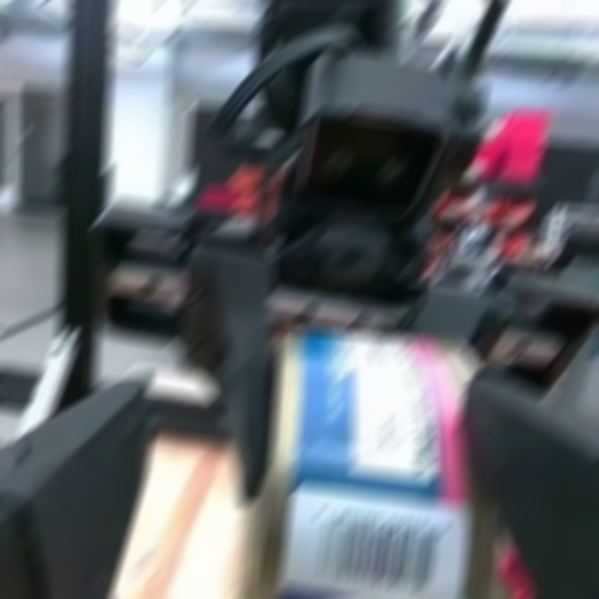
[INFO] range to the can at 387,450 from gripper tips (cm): 2
